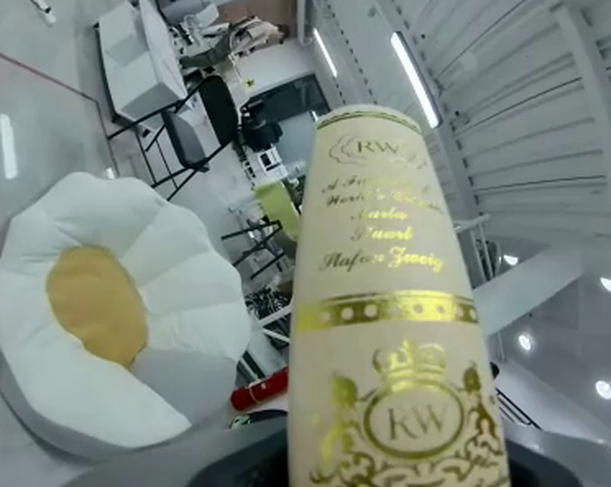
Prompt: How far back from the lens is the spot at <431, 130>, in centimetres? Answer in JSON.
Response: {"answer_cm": 327}

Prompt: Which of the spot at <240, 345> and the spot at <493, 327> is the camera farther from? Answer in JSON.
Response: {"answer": "spot at <493, 327>"}

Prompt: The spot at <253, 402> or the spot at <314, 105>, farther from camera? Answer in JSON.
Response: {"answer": "spot at <314, 105>"}

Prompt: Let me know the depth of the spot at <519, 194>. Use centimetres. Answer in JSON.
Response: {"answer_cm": 200}

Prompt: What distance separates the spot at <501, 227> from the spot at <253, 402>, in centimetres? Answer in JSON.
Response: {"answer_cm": 319}

